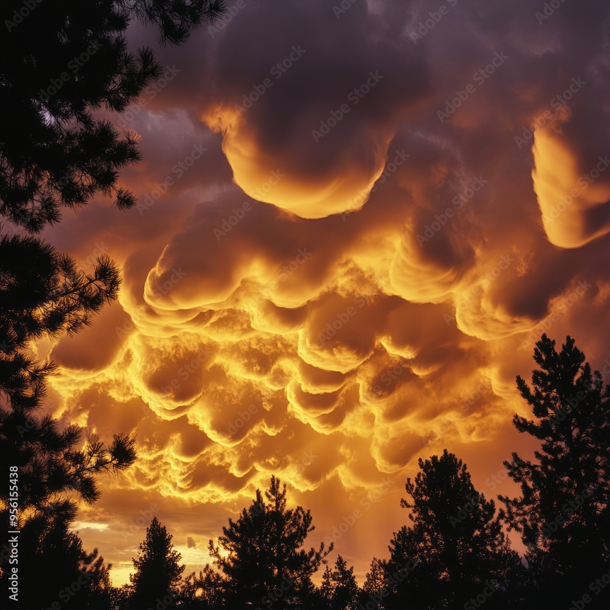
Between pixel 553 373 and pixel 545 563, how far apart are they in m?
9.58

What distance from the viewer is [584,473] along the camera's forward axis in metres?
20.2

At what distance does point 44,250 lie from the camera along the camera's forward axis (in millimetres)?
6469

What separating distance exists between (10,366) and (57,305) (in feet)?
4.45

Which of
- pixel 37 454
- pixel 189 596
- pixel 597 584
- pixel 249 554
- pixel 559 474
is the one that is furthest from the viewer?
pixel 189 596

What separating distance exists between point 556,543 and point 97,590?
40051 mm

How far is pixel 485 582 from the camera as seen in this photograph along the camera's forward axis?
68.2 ft

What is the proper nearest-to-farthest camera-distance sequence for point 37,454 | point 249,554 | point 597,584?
point 37,454
point 597,584
point 249,554

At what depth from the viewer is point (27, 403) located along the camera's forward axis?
720cm

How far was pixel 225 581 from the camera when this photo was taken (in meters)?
24.9

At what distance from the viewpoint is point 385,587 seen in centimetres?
2472

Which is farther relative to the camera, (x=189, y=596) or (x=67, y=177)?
(x=189, y=596)

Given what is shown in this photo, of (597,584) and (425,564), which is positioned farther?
(425,564)

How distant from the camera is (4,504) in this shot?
6.72 m

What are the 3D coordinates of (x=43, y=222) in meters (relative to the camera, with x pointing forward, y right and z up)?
(8.08, -5.21, 1.65)

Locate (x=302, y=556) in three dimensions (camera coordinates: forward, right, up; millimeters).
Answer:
(25828, -136, -15993)

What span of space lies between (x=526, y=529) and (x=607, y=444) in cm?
599

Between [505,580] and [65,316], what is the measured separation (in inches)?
986

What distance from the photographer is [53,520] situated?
24.8 ft

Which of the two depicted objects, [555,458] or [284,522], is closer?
[555,458]

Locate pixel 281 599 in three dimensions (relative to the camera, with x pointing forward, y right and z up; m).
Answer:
(23.91, -1.38, -17.36)

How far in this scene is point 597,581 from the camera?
17438 millimetres

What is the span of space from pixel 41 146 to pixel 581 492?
82.0 feet
